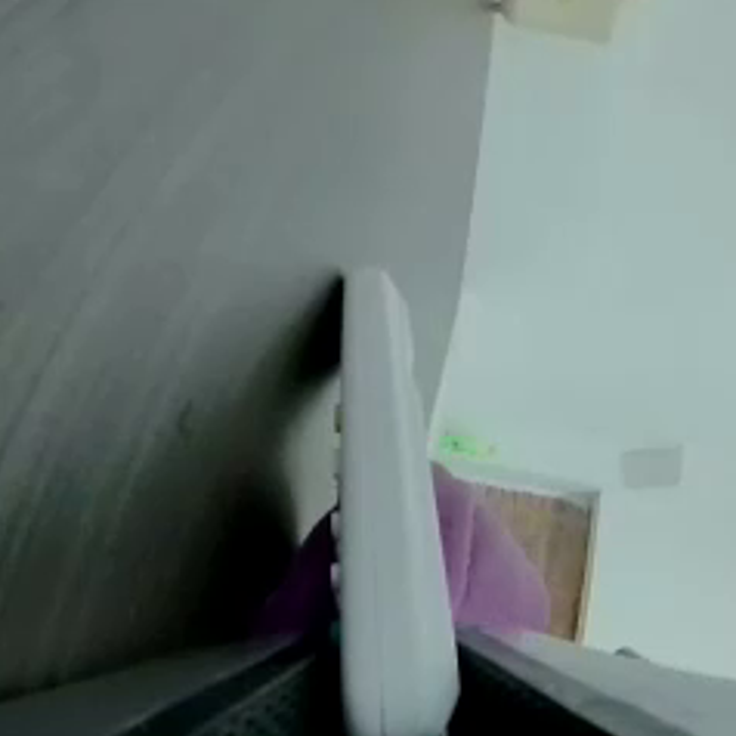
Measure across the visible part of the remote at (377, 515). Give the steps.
Actual size ≈ 2.2 cm
Edges: (334, 518), (436, 512)
Size in the image = √((436 − 334)² + (518 − 512)²) = 102 px
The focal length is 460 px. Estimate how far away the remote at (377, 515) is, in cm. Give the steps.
Depth = focal length × actual size / size in the image = 460 × 2.2 / 102 = 9.9 cm
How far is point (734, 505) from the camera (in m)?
1.558
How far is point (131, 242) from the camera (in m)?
0.061
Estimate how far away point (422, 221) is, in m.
0.300
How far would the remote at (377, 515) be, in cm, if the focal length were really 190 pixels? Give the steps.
Depth = focal length × actual size / size in the image = 190 × 2.2 / 102 = 4.1 cm
